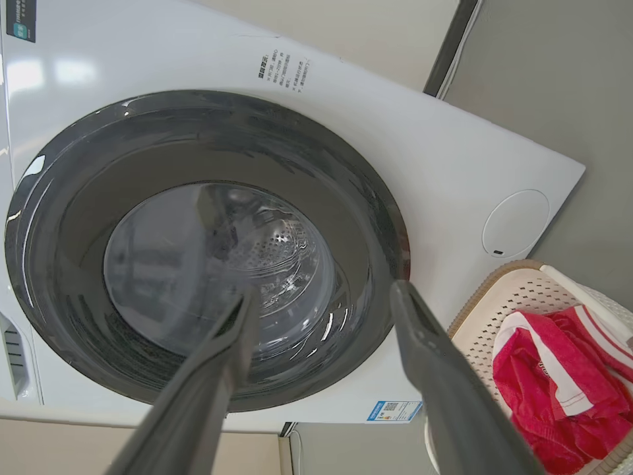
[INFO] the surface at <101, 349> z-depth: 462 mm
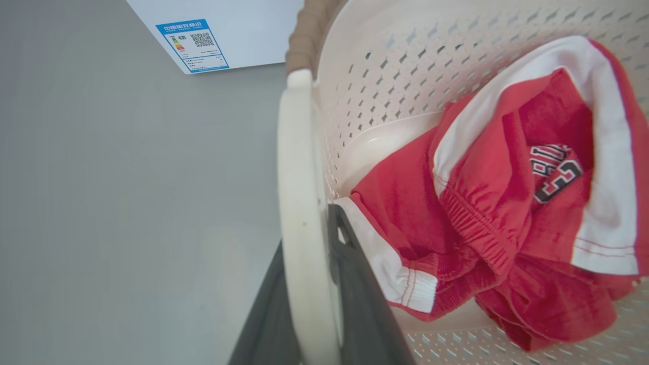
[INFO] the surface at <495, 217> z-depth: 145 mm
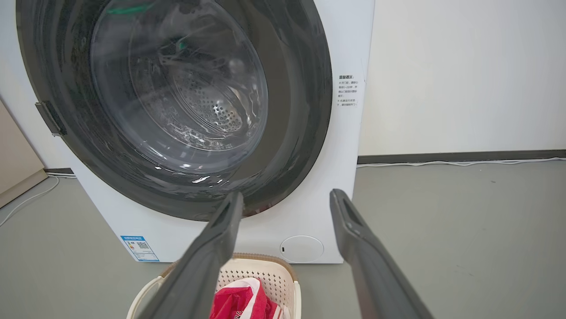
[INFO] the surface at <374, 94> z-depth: 836 mm
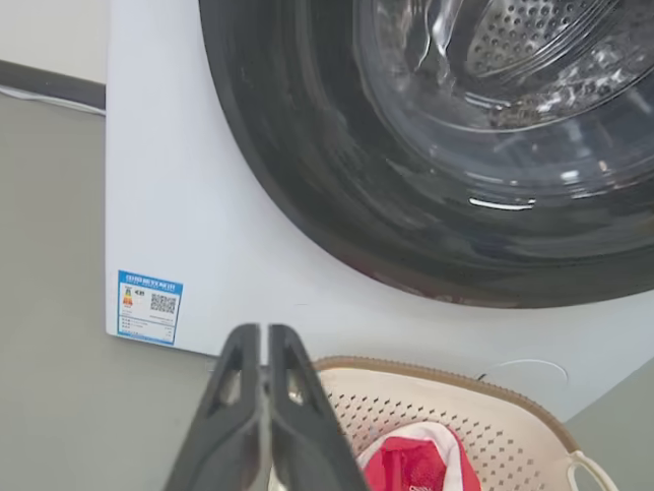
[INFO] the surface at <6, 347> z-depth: 529 mm
